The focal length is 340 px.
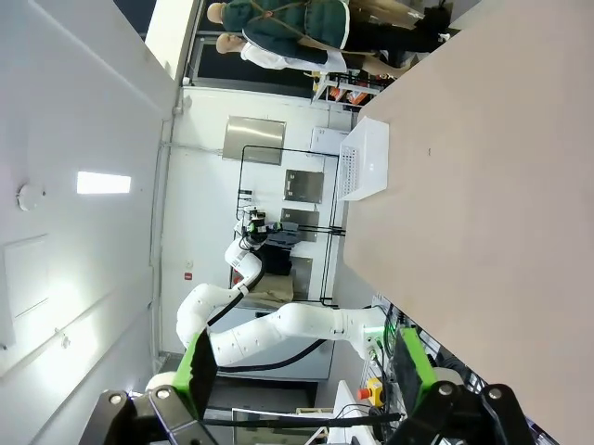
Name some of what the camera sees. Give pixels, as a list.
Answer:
- basket (364,162)

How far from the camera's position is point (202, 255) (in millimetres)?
4218

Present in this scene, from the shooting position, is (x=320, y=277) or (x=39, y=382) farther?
(x=320, y=277)

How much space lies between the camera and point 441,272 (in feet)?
1.94

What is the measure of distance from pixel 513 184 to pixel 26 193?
218.7 cm

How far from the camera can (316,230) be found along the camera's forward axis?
433.0 centimetres

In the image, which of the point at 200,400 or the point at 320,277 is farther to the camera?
the point at 320,277

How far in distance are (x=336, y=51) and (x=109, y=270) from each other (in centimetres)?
267.1

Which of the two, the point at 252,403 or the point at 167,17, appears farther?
the point at 252,403

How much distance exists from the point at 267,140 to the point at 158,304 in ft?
8.56

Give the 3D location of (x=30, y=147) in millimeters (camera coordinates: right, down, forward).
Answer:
(-1586, -522, 1482)

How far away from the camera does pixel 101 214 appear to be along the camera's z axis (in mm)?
2571

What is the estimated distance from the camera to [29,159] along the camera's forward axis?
1.50 meters

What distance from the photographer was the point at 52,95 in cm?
157.4

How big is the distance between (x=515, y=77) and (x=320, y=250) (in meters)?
4.00

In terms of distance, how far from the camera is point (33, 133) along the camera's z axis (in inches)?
58.65

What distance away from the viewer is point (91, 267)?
8.050ft

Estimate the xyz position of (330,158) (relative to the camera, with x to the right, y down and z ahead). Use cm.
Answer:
(39.8, -99.4, 424.4)
